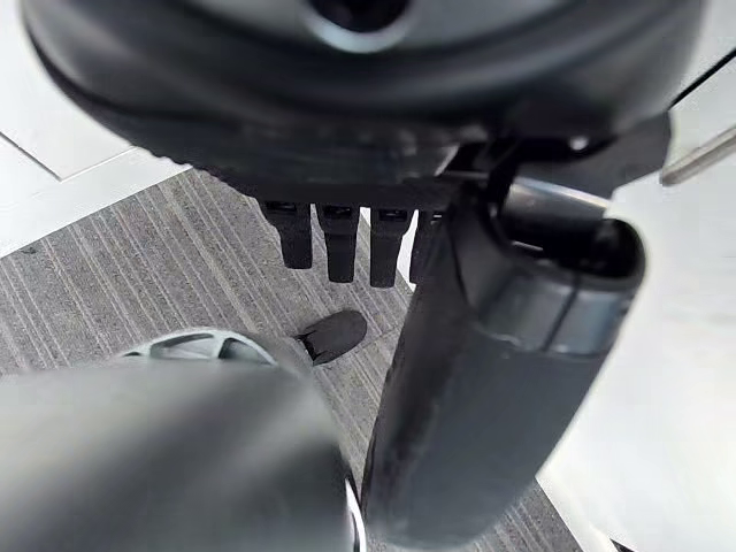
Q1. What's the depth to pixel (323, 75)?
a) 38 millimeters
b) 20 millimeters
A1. a

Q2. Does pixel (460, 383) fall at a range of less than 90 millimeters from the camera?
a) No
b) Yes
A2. b

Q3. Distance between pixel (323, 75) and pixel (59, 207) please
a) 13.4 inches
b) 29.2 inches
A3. b

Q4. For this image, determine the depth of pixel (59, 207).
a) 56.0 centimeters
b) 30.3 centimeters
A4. a

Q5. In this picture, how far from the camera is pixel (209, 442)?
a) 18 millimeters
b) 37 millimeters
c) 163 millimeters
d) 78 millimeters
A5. d

